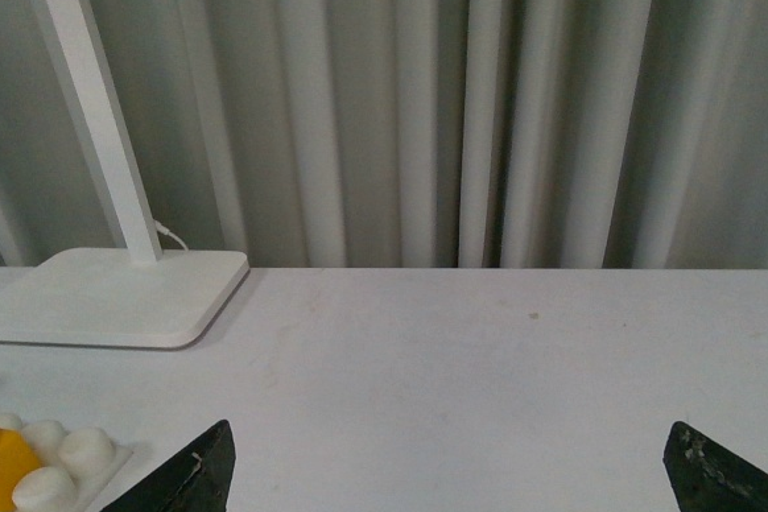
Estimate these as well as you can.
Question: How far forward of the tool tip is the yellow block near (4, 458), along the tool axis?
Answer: roughly 4.7 in

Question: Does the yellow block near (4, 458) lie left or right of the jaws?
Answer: left

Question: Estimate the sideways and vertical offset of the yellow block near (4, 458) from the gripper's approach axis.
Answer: 8.3 in left, then 5.1 in down

